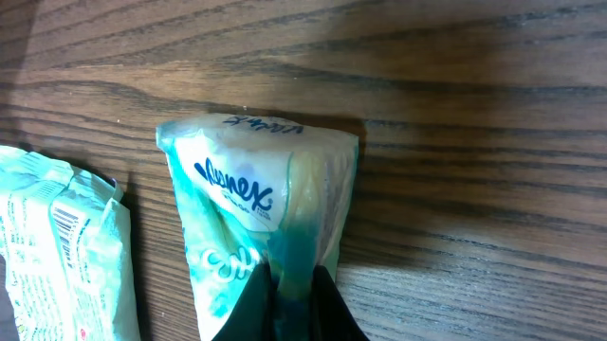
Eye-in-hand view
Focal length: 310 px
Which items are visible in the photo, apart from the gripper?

Two plastic-wrapped packets are visible on a wooden surface.

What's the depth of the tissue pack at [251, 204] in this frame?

The tissue pack at [251, 204] sits about 2.7 in away.

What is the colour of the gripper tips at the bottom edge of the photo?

Black

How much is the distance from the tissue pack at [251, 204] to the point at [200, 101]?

That's roughly 1.9 in.

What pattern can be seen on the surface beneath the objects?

The surface shows a streaked wood grain with dark lines.

